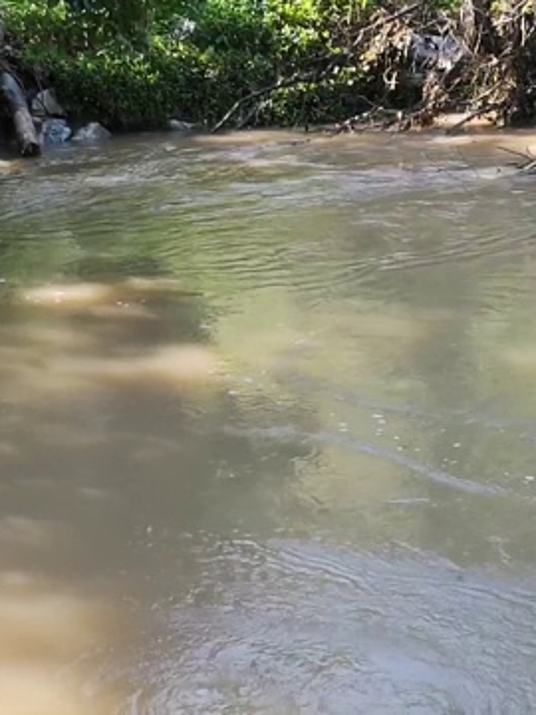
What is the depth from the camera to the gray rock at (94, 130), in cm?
1161.7
